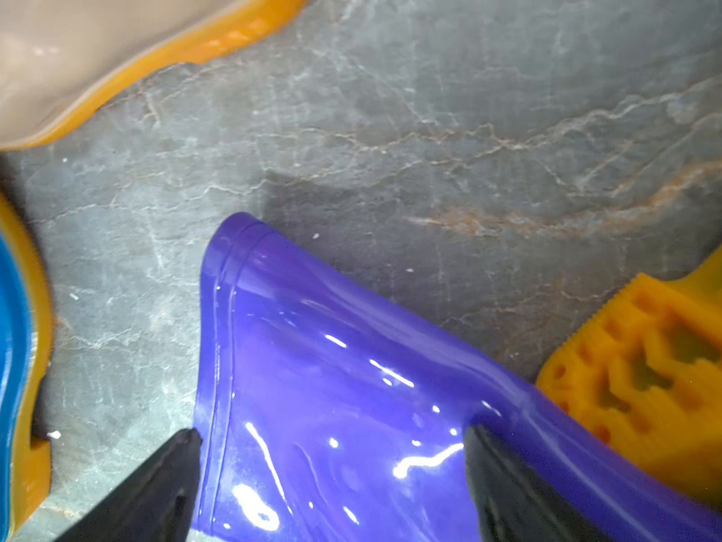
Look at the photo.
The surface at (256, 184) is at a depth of 0.14 m.
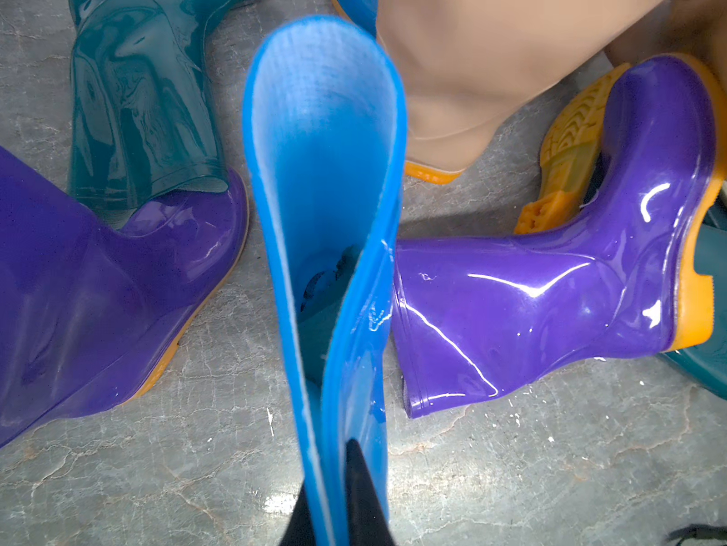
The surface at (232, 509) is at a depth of 0.27 m.
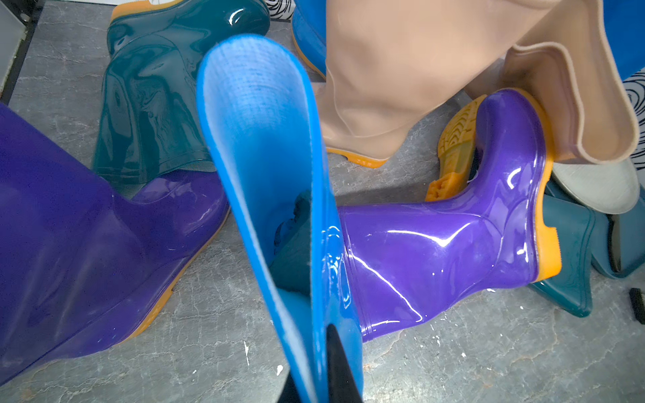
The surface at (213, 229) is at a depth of 0.29 m.
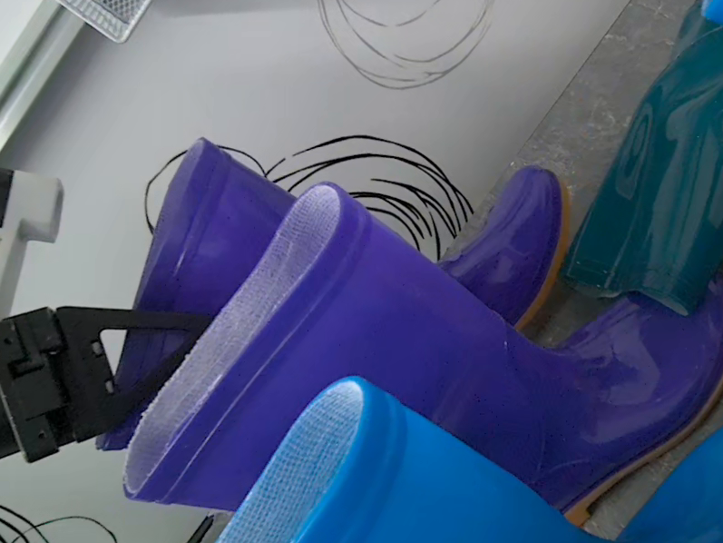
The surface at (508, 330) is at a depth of 0.34 m.
